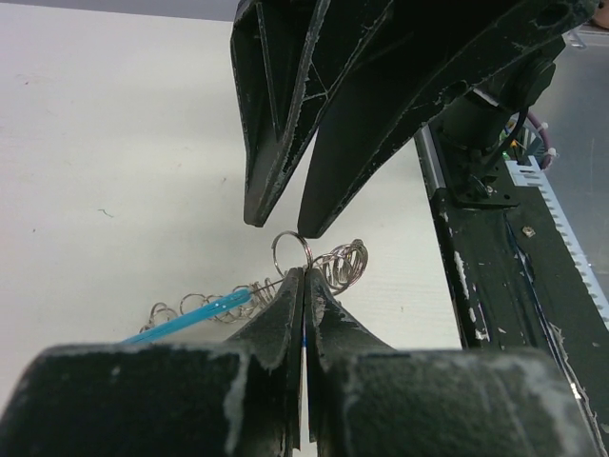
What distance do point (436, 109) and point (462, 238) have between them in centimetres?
25.0

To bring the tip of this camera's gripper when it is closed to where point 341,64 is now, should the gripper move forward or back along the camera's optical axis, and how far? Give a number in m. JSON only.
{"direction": "back", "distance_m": 0.041}

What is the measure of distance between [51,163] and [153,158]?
0.096 metres

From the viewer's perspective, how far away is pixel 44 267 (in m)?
0.297

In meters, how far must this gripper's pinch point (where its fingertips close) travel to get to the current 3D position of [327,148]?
0.053

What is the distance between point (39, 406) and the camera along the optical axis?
31 millimetres

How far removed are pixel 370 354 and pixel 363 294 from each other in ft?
0.918

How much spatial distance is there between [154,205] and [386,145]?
27.1cm

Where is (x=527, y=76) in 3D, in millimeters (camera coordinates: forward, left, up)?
(313, -185, 129)

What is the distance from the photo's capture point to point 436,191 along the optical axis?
1.257ft

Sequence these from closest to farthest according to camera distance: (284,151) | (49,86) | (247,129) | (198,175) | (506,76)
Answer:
1. (284,151)
2. (247,129)
3. (506,76)
4. (198,175)
5. (49,86)

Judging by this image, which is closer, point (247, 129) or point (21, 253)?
point (247, 129)

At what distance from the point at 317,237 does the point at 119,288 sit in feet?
0.690

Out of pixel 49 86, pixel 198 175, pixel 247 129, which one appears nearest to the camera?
pixel 247 129

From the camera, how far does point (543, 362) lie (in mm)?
33

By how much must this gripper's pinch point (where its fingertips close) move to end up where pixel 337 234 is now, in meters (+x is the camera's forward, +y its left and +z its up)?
(0.191, -0.027, 0.013)

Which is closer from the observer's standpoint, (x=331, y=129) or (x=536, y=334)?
(x=331, y=129)

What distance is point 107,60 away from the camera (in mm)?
466

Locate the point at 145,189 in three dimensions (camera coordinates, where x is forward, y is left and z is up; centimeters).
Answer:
(35.1, 15.7, 3.6)

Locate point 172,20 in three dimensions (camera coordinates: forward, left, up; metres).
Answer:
(0.536, 0.201, 0.302)

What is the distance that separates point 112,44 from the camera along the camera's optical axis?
48.8cm

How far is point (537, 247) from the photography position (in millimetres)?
346

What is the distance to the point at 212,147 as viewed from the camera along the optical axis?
39.1 centimetres

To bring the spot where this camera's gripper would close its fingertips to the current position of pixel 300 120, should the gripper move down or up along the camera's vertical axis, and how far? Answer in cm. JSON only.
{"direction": "up", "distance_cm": 5.3}

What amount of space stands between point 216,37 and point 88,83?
18.1 cm

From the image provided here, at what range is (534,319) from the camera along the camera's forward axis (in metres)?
0.306

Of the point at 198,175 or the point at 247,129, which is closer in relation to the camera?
the point at 247,129
